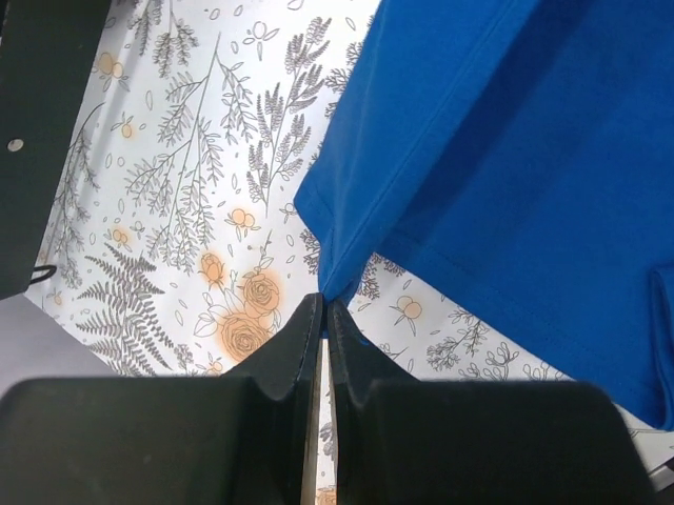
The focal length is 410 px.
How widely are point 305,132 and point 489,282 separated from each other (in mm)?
127

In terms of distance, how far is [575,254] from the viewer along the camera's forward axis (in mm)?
196

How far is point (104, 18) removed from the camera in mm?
223

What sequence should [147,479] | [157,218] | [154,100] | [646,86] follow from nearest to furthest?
1. [147,479]
2. [646,86]
3. [154,100]
4. [157,218]

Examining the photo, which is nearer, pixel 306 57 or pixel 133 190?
pixel 306 57

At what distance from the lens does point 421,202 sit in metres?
0.211

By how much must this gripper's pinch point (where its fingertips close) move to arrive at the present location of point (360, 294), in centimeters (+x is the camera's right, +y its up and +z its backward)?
(2.0, -0.4, -9.6)

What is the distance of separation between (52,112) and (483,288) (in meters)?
0.262

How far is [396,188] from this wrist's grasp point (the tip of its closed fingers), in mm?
51

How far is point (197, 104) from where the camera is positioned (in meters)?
0.247

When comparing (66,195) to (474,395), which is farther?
(66,195)

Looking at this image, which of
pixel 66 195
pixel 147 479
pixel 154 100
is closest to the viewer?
pixel 147 479

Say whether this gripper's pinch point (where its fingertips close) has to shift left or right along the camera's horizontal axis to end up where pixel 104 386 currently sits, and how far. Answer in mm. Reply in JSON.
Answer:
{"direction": "left", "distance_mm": 17}

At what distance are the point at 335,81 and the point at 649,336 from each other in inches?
7.80

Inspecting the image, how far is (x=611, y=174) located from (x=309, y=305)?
5.94 inches

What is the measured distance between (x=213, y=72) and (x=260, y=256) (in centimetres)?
11.2

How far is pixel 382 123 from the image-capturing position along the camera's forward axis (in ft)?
0.482

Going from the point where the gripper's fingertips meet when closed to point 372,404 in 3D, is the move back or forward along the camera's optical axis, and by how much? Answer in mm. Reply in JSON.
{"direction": "back", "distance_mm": 115}

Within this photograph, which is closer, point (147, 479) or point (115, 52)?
point (147, 479)

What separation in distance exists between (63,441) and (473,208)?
200mm

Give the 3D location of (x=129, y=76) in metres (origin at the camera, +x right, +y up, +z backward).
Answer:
(-0.126, 0.114, -0.258)

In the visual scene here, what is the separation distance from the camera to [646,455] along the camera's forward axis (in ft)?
0.703

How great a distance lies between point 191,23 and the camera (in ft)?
0.764

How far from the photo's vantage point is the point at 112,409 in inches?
1.26

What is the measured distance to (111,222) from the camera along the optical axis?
0.989 feet

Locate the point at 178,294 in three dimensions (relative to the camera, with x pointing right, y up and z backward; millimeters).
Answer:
(-109, -27, -299)

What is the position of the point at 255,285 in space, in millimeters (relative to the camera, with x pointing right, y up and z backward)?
(-48, -19, -271)
